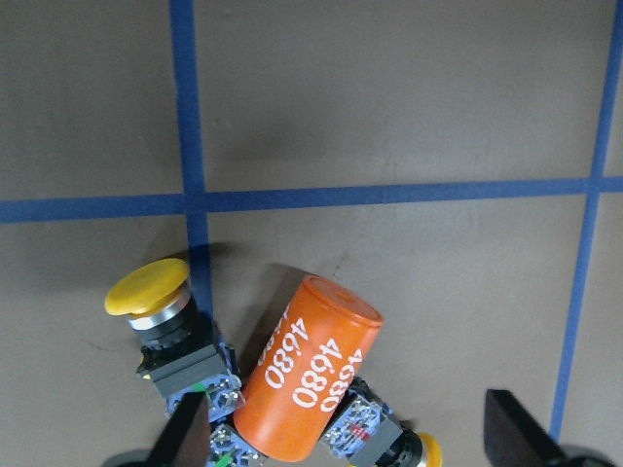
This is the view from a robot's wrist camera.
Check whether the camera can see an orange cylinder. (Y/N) Y
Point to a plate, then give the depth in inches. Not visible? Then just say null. null
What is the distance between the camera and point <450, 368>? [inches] 11.2
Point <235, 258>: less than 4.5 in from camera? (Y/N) N
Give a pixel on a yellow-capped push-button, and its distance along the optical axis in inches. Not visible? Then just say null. <372, 433>, 9.5 in
